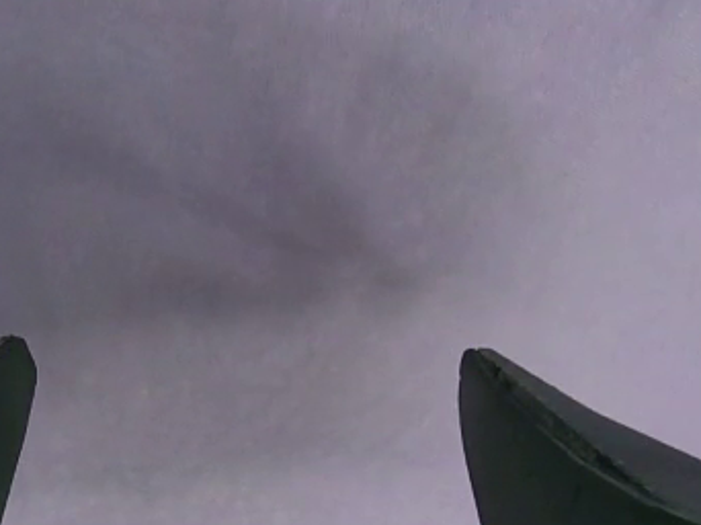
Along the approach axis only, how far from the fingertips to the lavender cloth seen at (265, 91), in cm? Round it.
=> 4 centimeters
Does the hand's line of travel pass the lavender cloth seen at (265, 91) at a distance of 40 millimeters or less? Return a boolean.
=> True
